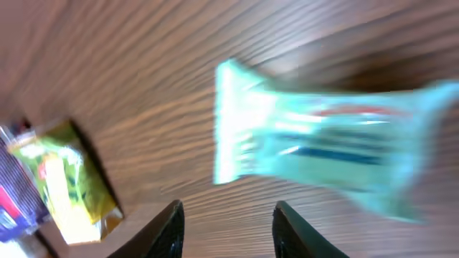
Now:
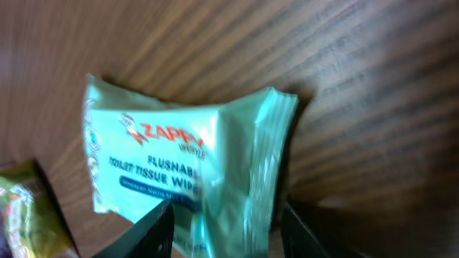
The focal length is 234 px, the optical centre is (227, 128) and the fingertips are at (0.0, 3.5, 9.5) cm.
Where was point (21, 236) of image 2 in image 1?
[71, 196]
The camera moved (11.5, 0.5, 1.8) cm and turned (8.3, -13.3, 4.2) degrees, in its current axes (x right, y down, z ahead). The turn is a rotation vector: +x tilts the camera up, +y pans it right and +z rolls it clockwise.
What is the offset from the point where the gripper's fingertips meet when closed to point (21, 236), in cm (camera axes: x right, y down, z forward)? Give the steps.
Match in image 1: (71, 196)
Lens distortion: small
With the camera's turn undone = (71, 196) rotated by (-8.3, 13.3, -4.2) degrees = (140, 233)
Disparity in x = 140 − 21 = 119 px
Pixels from centre = 140 − 227 = -87 px
Depth = (focal length × move right − pixels from centre × move ahead) ÷ disparity = (234 × 11.5 − (-87) × 1.8) ÷ 119 = (2691 − (-156.6)) ÷ 119 = 2847.6 ÷ 119 = 23.9 cm
Right of the camera ≈ -21.3 cm
Down from the camera ≈ 11.2 cm
Offset = (right, down, depth) − fingertips = (-21.3, 11.2, 23.9) − (0.0, 3.5, 9.5) = (-21.3, 7.7, 14.4) cm
If I closed now, would that point be between the fingertips? no
